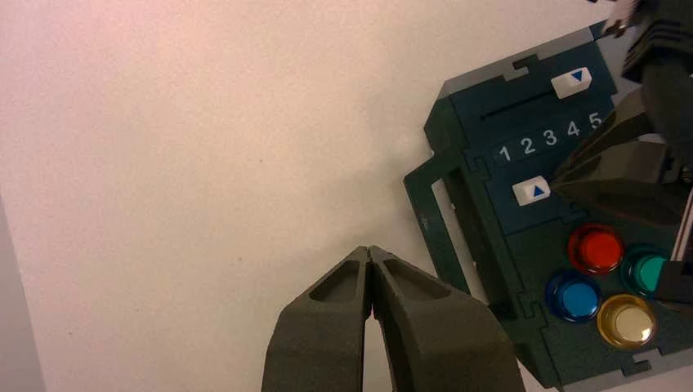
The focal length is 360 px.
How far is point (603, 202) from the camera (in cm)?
18.0
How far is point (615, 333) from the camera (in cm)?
21.1
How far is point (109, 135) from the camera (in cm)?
35.2
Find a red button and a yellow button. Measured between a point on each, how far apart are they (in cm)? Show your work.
Red button: pixel (595, 244), depth ~ 21.2 cm
Yellow button: pixel (627, 322), depth ~ 20.9 cm
Gap across the image ~ 5.0 cm
Depth gap = 21.2 - 20.9 = 0.3 cm
Total distance = sqrt(gap across the image**2 + depth gap**2) = sqrt(5.0**2 + 0.3**2) = 5.0 cm
